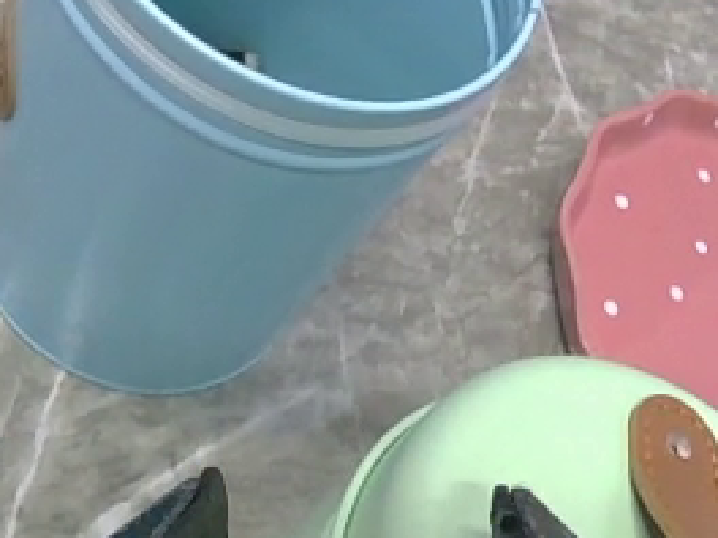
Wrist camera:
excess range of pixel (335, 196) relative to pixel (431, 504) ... 7.8 centimeters
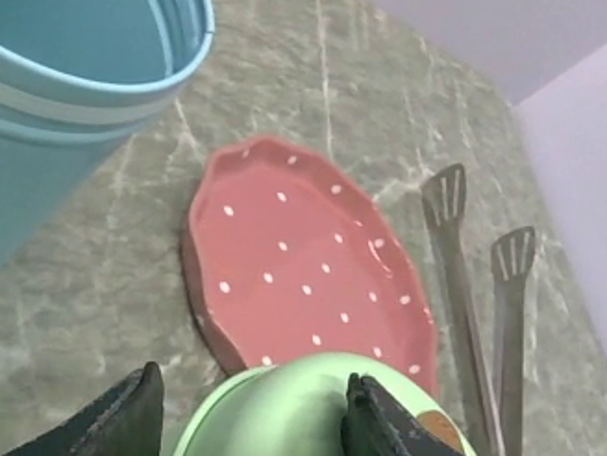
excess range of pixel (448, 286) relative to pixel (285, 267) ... 14.4 centimeters
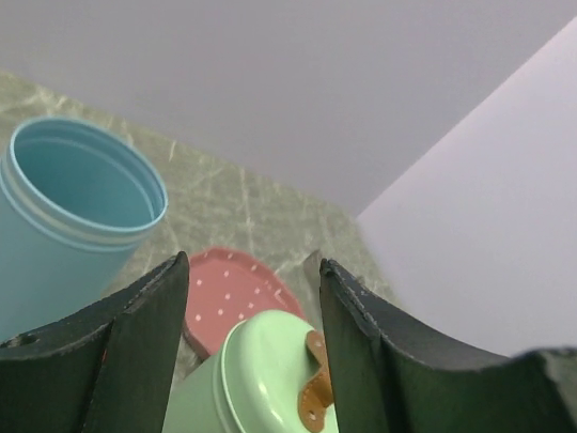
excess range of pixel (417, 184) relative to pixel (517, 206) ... 16.1 centimeters
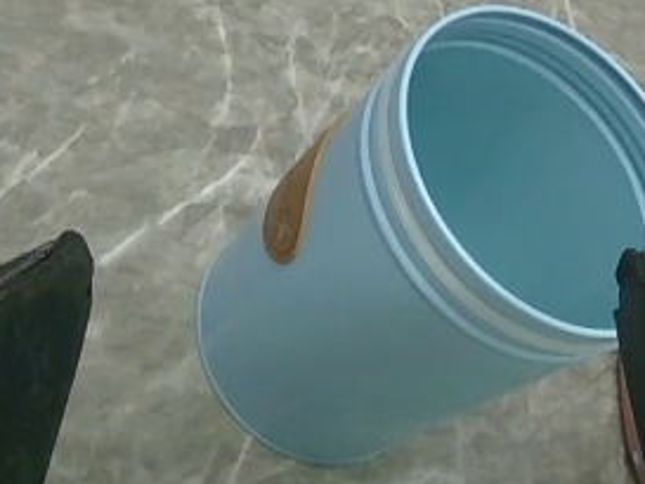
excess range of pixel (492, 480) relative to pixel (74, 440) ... 6.6 centimeters
